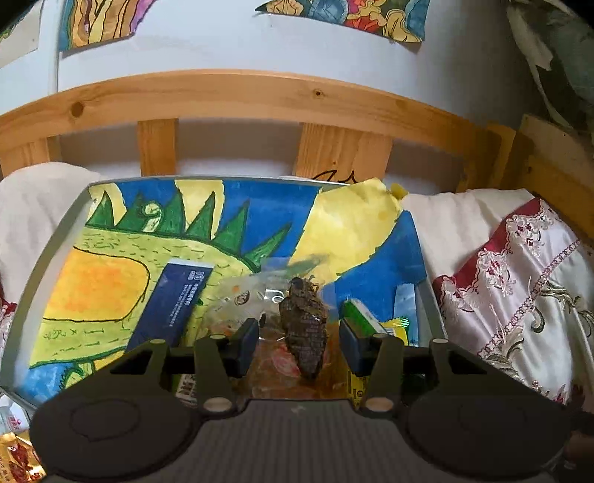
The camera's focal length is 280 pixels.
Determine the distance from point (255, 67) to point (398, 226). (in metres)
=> 0.264
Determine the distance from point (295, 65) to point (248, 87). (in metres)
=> 0.098
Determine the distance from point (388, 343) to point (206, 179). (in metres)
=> 0.245
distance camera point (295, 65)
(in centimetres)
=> 29.5
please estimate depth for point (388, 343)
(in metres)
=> 0.092
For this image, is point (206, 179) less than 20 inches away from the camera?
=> yep
